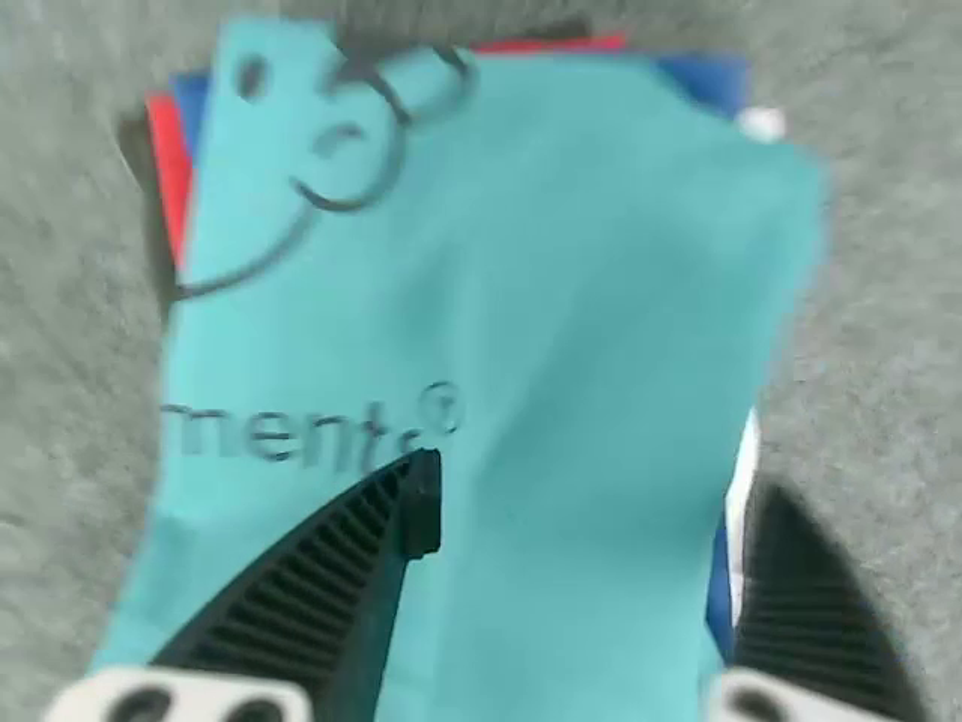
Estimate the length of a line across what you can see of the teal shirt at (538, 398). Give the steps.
Actual size ≈ 14.1 cm
Endpoints: (171, 325), (739, 439)
Size in pixels = √((739 - 171)² + (439 - 325)²) = 579 px
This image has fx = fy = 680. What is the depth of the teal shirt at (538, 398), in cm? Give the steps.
Distance = focal length · actual size / size in pixels = 680 · 14.1 / 579 = 16.6 cm
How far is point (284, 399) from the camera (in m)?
0.169
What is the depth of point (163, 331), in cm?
23.2
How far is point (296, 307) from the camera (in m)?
0.168
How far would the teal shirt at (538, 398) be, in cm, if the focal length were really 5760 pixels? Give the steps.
Distance = focal length · actual size / size in pixels = 5760 · 14.1 / 579 = 140.3 cm
